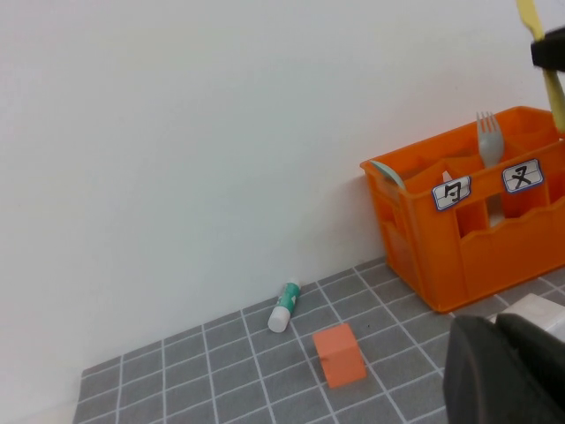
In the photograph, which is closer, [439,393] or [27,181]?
[439,393]

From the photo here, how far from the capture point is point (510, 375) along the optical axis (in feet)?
0.28

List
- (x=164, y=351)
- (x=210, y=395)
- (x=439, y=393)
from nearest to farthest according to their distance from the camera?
(x=439, y=393) → (x=210, y=395) → (x=164, y=351)

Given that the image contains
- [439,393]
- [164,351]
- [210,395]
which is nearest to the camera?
[439,393]

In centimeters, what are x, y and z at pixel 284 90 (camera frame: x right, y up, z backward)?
(0.6, 13.9, -57.8)

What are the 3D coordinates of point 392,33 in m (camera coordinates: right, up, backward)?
(0.122, 0.201, -0.580)

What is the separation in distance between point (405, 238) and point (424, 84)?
0.620ft

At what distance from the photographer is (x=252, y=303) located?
664mm

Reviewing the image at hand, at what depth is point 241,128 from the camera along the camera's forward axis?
1.914 ft

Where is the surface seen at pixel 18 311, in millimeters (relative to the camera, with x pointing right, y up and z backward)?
(-294, -104, -606)

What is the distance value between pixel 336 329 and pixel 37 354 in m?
0.36

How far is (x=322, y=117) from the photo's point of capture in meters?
0.60

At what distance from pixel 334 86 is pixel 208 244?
230 mm

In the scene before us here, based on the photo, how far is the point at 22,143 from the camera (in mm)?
544

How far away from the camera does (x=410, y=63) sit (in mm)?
595

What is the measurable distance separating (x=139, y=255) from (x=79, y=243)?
65 millimetres

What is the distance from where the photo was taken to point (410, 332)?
0.52 metres

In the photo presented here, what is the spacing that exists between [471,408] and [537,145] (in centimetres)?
52.2

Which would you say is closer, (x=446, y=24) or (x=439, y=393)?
(x=439, y=393)

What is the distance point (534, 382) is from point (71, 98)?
0.54 m

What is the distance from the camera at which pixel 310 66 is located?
1.885ft

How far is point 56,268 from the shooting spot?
0.60 meters

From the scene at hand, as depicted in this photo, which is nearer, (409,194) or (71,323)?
(409,194)
